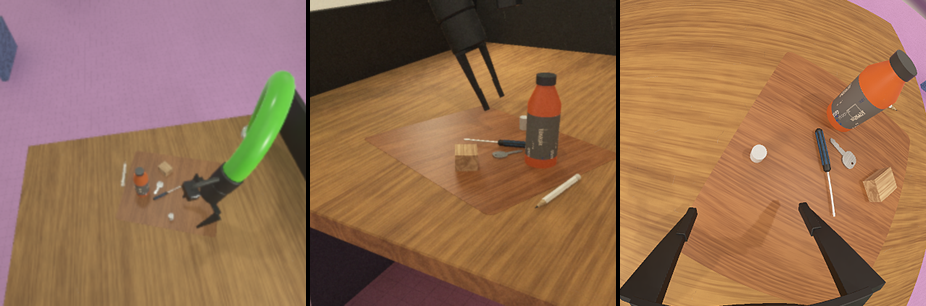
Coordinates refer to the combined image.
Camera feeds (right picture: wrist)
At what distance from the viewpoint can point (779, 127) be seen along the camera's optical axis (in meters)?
0.233

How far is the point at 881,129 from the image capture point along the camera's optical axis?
275 millimetres

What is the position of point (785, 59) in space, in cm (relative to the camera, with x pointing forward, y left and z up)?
(26.2, -2.5, 15.1)

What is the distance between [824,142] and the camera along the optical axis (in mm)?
230

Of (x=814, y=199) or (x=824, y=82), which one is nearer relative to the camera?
(x=814, y=199)

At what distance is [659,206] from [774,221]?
0.145m

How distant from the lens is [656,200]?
7.12 inches

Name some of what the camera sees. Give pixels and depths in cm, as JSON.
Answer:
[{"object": "block", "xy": [880, 185], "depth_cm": 22.0}, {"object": "bottle", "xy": [871, 92], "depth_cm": 16.1}, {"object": "cap", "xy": [757, 153], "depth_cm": 19.6}, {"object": "screwdriver", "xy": [824, 159], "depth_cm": 22.7}, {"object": "key", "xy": [846, 155], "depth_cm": 24.3}]

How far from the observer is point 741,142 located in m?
0.218

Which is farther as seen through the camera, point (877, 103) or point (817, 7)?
point (817, 7)

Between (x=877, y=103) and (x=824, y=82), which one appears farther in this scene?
(x=824, y=82)

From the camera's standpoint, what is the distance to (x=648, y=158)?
0.619 ft

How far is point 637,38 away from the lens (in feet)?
0.719

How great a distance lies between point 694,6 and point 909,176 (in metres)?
0.554

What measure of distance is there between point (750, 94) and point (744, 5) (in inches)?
9.42

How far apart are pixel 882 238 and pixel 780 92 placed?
0.943ft

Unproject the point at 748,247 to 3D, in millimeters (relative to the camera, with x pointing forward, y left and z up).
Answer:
(194, 26, -116)

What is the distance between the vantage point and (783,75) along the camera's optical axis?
254 mm
